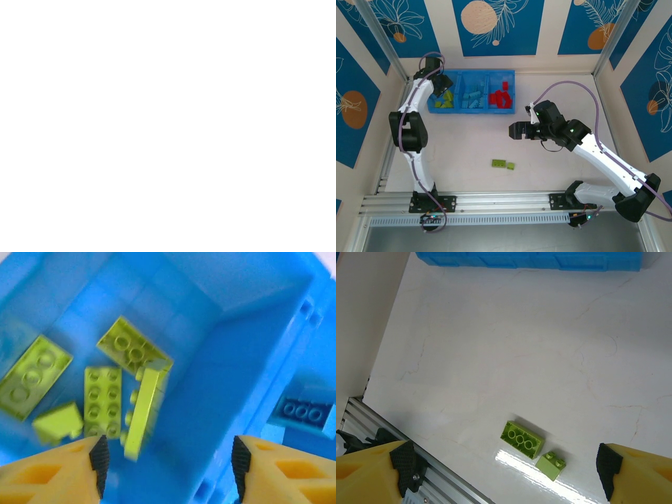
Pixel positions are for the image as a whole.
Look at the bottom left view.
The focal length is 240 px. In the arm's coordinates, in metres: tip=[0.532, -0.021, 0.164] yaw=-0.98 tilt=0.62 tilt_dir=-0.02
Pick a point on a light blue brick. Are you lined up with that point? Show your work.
Light blue brick: at (306, 414)
Where the gripper would land, going straight down: (116, 406)
Offset right in the picture ~ 0.194 m
Offset up in the picture ~ -0.017 m
Picture right, in the arm's axes = (cos(yaw), sin(yaw)) = (cos(-0.98), sin(-0.98)) = (0.557, -0.830)
Picture up, in the arm's axes = (-sin(yaw), cos(yaw)) = (0.830, 0.557)
Move = offset right * picture right + offset up * picture up = 0.194 * (0.557, -0.830) + (-0.017) * (0.830, 0.557) = (0.094, -0.170) m
Target = tip + move = (0.532, -0.021) + (0.094, -0.170) = (0.626, -0.191) m
Length of the move = sqrt(0.094**2 + (-0.170)**2) = 0.194 m
Lined up (within 0.02 m)? 0.194 >= 0.02, so no
